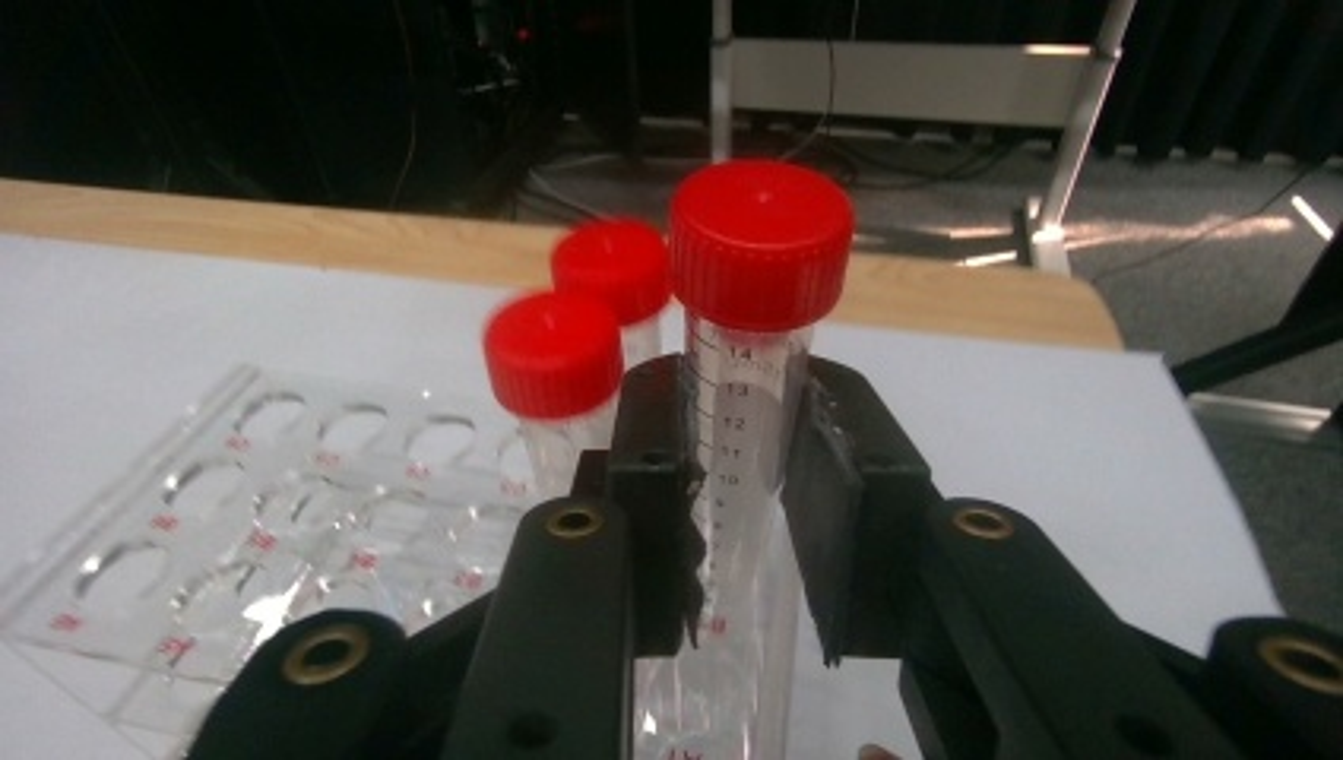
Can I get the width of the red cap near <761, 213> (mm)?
Looks like 16 mm.
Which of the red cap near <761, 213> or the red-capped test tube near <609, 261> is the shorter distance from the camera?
It looks like the red cap is nearer.
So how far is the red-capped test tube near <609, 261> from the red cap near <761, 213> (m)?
Looks like 0.057 m.
